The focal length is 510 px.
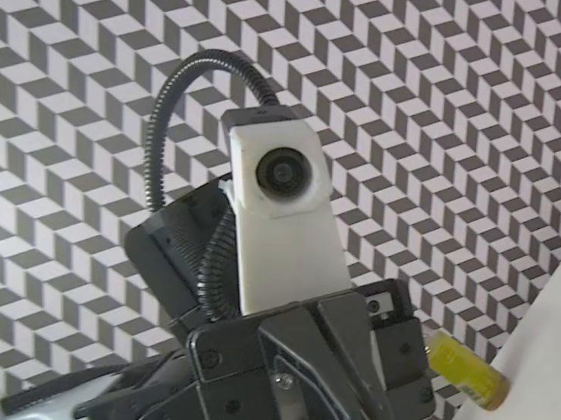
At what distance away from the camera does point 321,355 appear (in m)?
0.199

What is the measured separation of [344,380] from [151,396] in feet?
0.513

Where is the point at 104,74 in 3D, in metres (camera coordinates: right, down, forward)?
(-0.169, -0.130, 0.682)

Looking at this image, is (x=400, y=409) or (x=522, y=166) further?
(x=522, y=166)

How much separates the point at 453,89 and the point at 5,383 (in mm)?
612

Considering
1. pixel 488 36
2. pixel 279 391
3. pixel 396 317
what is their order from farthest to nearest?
pixel 488 36 > pixel 396 317 > pixel 279 391

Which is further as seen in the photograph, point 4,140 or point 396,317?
point 4,140

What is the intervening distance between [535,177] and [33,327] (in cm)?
62.5

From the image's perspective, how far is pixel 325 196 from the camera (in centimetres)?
23.9

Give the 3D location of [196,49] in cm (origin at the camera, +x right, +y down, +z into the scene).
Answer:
(-7.8, -16.3, 67.3)

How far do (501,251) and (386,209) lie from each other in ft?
0.551

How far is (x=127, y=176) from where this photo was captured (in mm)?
683

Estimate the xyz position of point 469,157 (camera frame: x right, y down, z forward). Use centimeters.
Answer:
(24.6, -7.0, 65.4)

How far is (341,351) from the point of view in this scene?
20.3 cm

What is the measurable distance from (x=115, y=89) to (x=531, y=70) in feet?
1.616

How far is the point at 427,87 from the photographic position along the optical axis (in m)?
0.656

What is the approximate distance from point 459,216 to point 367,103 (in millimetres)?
179

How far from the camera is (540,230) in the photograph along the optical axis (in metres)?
0.648

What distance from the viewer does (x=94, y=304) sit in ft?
2.265

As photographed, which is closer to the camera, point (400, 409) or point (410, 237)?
point (400, 409)

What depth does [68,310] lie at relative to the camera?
2.273ft

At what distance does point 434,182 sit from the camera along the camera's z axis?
660 mm

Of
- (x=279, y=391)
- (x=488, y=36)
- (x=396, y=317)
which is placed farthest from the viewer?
(x=488, y=36)
